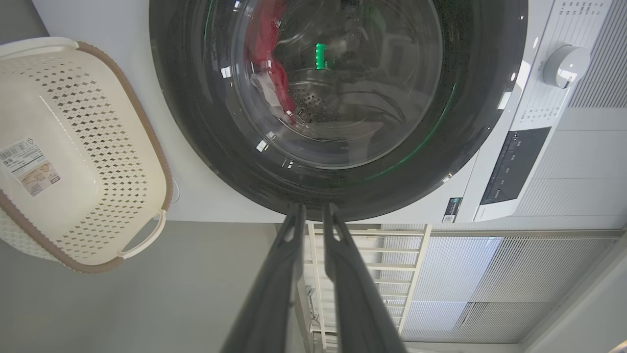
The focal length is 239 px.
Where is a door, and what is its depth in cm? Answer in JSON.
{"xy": [196, 123], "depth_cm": 39.6}
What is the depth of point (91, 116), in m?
0.415
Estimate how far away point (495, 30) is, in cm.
28.3
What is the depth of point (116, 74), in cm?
38.5
